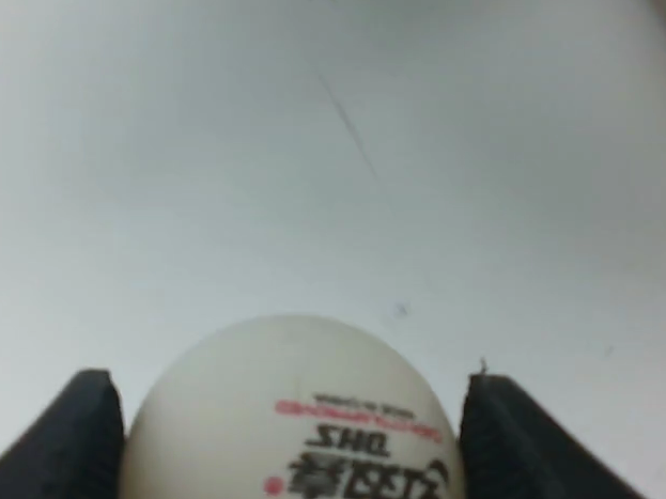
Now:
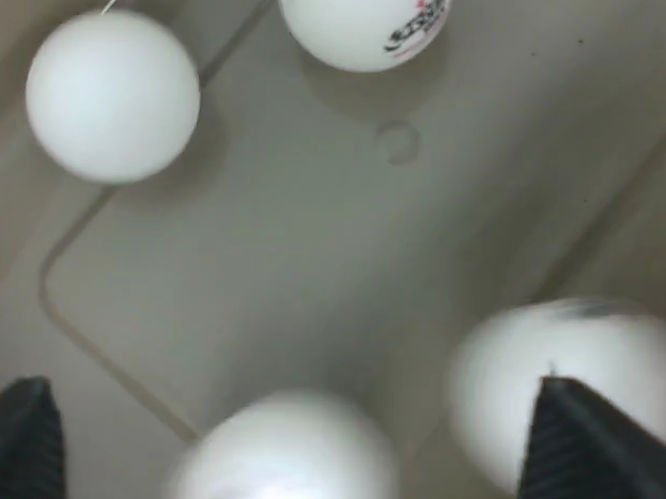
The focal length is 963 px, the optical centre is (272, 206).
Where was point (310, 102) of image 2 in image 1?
out of view
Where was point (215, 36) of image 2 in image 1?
out of view
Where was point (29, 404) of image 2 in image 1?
on the gripper
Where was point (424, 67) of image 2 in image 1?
out of view
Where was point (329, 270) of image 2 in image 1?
out of view
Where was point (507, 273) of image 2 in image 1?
out of view
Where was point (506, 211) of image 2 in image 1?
out of view
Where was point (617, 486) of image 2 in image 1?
on the gripper
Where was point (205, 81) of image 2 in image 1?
out of view
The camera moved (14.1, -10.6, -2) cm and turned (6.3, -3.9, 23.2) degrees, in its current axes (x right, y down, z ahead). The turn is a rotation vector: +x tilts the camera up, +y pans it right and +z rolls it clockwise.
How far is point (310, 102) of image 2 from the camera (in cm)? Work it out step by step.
Match in image 1: out of view, so can't triangulate
Depth ≈ 24.0 cm
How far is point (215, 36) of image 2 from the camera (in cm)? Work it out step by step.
Match in image 1: out of view, so can't triangulate
Depth ≈ 24.8 cm
